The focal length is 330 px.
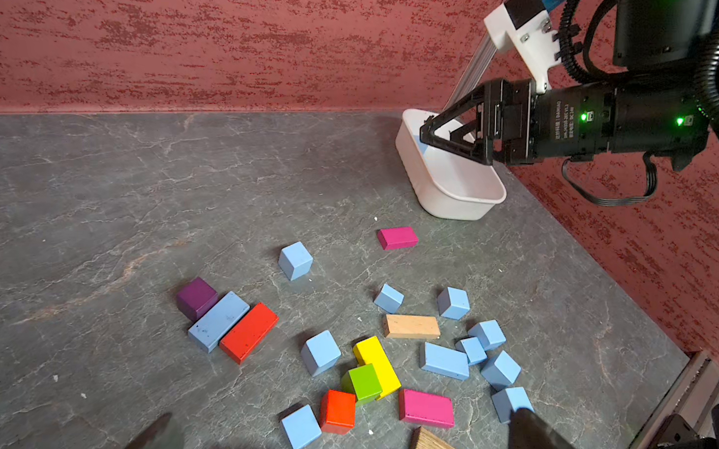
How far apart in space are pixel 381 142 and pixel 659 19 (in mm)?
501

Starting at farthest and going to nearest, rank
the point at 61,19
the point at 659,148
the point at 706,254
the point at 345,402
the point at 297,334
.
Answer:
the point at 706,254, the point at 61,19, the point at 297,334, the point at 345,402, the point at 659,148

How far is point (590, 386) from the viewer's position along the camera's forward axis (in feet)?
1.61

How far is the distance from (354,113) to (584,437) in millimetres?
658

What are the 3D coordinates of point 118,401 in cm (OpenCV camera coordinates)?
(-21.7, 14.9, 28.2)

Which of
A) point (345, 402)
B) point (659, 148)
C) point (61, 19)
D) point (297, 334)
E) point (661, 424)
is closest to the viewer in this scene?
point (659, 148)

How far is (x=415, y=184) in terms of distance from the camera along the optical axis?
625mm

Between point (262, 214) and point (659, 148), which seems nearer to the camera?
point (659, 148)

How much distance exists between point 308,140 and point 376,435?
469mm

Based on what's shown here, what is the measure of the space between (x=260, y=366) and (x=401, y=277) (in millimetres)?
234

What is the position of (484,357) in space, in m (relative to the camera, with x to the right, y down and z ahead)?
(0.164, 0.166, 0.439)

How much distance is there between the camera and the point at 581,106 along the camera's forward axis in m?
0.29

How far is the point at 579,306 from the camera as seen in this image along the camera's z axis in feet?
1.96

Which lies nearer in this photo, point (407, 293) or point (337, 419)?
point (337, 419)

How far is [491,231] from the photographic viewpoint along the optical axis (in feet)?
2.13

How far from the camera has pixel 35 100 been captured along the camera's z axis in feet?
1.50

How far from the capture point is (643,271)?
689 mm

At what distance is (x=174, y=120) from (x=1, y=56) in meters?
0.20

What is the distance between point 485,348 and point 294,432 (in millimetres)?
271

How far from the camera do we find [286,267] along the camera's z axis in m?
0.42

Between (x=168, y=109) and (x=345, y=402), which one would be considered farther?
(x=168, y=109)

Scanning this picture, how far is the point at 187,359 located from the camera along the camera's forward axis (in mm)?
323

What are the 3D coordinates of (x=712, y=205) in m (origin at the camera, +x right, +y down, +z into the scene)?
(0.607, -0.030, 0.599)
